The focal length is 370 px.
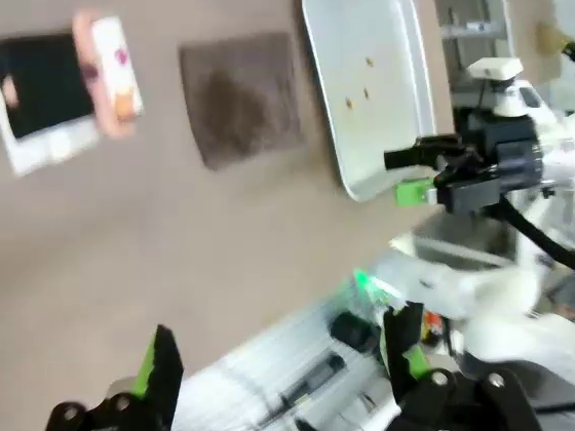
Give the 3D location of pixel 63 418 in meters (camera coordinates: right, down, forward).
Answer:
(-0.063, 0.056, 0.079)

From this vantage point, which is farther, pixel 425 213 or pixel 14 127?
pixel 425 213

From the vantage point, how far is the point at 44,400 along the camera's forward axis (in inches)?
14.16

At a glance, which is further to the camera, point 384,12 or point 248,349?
point 248,349

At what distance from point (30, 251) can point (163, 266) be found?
16.9cm

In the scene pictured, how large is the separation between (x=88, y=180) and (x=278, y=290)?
0.329 m

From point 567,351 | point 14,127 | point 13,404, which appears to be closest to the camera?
point 14,127

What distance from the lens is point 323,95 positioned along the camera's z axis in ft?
1.757

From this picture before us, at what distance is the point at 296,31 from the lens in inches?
20.18

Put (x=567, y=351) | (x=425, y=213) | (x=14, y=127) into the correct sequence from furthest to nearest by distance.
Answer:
(x=425, y=213), (x=567, y=351), (x=14, y=127)

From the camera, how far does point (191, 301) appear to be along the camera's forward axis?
1.575 feet

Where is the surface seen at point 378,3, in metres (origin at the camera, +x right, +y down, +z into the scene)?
(0.170, -0.400, 0.608)

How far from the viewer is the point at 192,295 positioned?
480mm

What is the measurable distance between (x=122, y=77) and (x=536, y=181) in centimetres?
43.1

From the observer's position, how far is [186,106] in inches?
17.08

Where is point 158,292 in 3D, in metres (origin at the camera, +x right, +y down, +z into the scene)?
(-0.165, 0.098, 0.449)

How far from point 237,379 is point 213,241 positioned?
0.377 m

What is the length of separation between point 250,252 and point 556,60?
2.453 meters

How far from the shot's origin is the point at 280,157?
53.5 cm

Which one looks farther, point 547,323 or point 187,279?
point 547,323

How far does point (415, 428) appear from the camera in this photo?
0.077 m

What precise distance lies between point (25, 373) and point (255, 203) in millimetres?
386

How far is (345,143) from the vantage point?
61.0 centimetres
